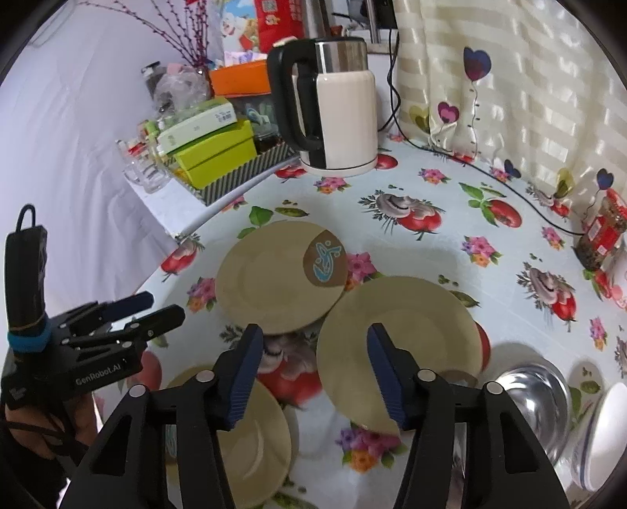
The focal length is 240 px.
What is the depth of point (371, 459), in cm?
14.5
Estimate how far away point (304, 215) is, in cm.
33.0
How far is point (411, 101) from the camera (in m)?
0.352
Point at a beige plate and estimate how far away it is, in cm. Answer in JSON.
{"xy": [273, 283], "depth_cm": 26.1}
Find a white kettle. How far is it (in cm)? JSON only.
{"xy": [325, 96], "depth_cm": 27.7}
